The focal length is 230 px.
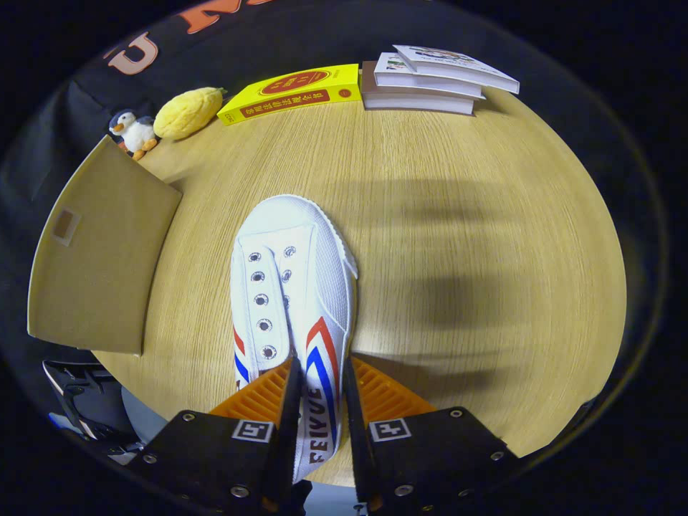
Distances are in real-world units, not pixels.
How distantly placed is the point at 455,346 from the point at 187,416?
6.29 inches

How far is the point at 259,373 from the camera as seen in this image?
0.125m

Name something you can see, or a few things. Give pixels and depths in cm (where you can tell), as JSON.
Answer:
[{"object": "tan storage box", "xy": [99, 258]}, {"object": "wooden table", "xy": [486, 236], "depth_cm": 16.5}, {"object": "little plush penguin", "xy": [133, 132]}, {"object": "yellow lemon-shaped plush", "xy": [188, 112], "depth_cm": 31.4}, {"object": "yellow book", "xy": [292, 92], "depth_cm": 28.7}]

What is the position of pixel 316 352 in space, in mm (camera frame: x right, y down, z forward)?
(-15, 63, 127)

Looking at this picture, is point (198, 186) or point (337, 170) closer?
point (337, 170)

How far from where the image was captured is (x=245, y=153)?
0.959 ft

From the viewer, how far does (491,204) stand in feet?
0.576

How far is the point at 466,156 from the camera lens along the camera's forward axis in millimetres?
206

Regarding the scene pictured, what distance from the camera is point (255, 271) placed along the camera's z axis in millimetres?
152

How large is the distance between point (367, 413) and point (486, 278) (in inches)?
5.26

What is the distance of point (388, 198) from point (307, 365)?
167 mm

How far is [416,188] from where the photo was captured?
0.201 m

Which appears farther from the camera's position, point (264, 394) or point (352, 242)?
point (352, 242)

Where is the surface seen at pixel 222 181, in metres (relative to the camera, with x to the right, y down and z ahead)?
(-0.162, -0.122, 0.275)

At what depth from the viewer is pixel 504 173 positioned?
186mm

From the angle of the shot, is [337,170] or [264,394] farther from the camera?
[337,170]

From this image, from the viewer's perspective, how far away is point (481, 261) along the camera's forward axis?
0.158 meters

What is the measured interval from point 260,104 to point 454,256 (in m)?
0.406
